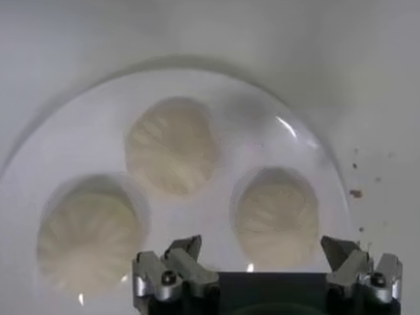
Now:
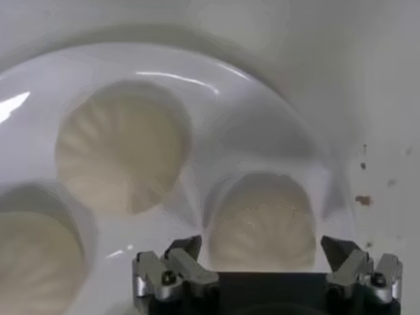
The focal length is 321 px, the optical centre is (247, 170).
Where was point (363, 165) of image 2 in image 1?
[355, 165]
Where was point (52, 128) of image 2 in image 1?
[120, 132]
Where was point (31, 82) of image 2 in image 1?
[107, 98]
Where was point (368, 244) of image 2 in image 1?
[360, 229]
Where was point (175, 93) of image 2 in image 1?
[210, 107]
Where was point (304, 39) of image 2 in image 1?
[307, 67]
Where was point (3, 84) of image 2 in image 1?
[88, 99]
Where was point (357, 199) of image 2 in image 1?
[351, 192]
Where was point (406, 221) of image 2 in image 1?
[391, 210]
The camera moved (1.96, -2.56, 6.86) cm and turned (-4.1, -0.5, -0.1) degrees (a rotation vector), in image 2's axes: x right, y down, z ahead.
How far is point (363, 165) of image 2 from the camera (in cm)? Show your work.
In image 1: (355, 165)
Lens distortion: small
Corrected for the turn = (355, 165) rotated by (4.1, 0.5, 0.1) degrees = (359, 142)
Shift in y = 142 - 165 = -23 px
Pixels from centre = 142 - 170 = -28 px
Depth = (focal length · move down - pixels from centre · move ahead) / shift = (321 · (-2.56) - (-28) · 6.86) / (-23) = (-821.76 - (-192.08)) / (-23) = -629.68 / (-23) = 27.4 cm
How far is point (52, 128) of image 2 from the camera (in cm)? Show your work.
In image 1: (120, 132)
Lens distortion: small
Corrected for the turn = (120, 132) rotated by (4.1, 0.5, 0.1) degrees = (122, 108)
Shift in x = 122 - 52 = 70 px
Pixels from centre = 122 - 247 = -125 px
Depth = (focal length · move right - pixels from centre · move ahead) / shift = (321 · 1.96 - (-125) · 6.86) / 70 = (629.16 - (-857.5)) / 70 = 1486.66 / 70 = 21.2 cm
